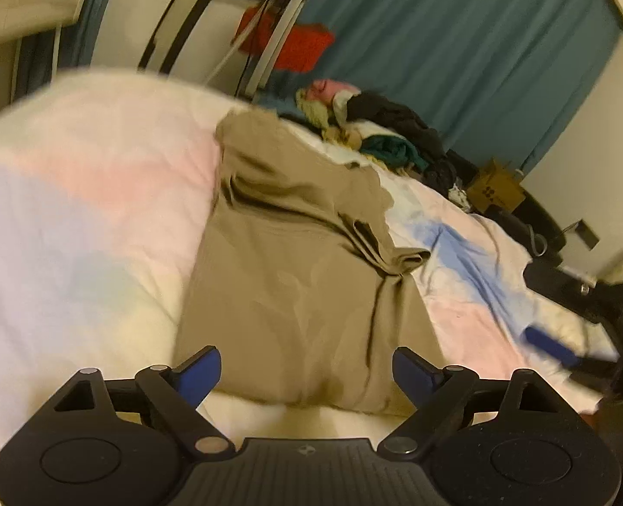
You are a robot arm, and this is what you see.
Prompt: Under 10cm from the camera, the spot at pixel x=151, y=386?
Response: yep

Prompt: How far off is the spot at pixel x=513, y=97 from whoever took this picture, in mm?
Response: approximately 1419mm

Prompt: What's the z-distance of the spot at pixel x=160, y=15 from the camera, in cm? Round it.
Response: approximately 112cm

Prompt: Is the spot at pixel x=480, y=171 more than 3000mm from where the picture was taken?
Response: nope

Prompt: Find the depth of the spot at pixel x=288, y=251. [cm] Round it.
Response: approximately 28cm

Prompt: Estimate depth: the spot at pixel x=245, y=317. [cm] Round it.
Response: approximately 22cm

